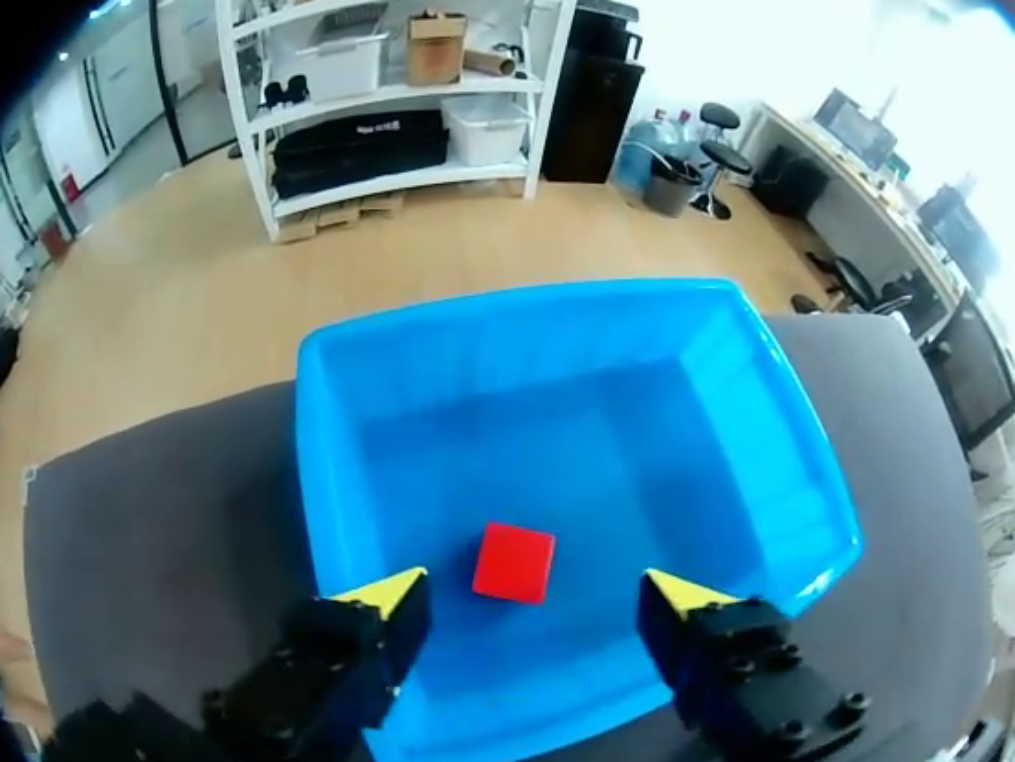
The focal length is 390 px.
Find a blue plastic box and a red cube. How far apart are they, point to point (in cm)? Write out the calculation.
Blue plastic box: at (632, 421), depth ≈ 21.9 cm
Red cube: at (513, 564), depth ≈ 14.7 cm
Difference in the image plane ≈ 8.8 cm
Depth difference = 21.9 − 14.7 = 7.2 cm
Straight-line distance = √(difference in the image plane² + depth difference²) = √(8.8² + 7.2²) = 11.4 cm
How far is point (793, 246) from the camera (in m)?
1.774
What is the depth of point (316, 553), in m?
0.102
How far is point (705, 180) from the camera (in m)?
1.597
